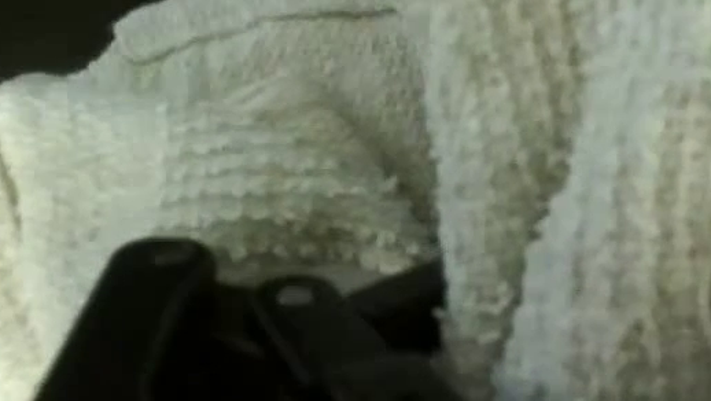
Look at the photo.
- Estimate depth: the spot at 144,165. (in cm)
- Approx. 14.8 cm
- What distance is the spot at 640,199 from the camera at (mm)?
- Approx. 118 mm
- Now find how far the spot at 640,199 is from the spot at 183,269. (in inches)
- Approx. 2.2 in
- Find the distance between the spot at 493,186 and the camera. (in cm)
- Approx. 12.7 cm
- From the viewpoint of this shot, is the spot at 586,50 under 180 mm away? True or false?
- True
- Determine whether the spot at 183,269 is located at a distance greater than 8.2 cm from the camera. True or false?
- True
